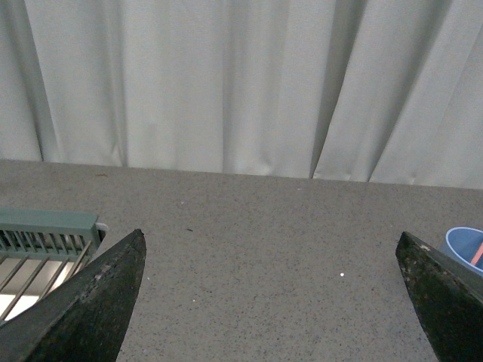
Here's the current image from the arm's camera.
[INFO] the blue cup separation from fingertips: 0.40m.
